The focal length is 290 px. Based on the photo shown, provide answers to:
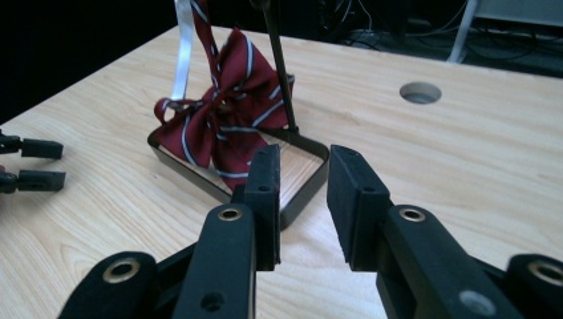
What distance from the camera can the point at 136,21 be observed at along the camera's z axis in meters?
1.098

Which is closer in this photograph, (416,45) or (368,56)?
(368,56)

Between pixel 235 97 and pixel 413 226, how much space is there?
23.3 cm

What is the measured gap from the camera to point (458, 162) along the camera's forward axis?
0.283 m

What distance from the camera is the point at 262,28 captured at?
154.6 centimetres

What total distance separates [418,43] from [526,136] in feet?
5.403

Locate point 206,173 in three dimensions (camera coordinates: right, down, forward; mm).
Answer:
(-80, 15, 310)

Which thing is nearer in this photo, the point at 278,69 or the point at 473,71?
the point at 278,69

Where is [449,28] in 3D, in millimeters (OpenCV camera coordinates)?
(963, -746, 1636)

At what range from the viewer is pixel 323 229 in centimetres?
25.5

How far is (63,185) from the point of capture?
337 millimetres

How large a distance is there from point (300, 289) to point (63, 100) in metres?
0.510

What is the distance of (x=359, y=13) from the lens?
177.6 centimetres

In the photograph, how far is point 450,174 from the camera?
275 millimetres

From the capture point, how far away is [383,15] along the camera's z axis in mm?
1582

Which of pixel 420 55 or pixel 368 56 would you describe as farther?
pixel 420 55

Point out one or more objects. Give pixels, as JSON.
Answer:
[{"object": "tie", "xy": [222, 125]}]

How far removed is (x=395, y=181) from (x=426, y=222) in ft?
0.739
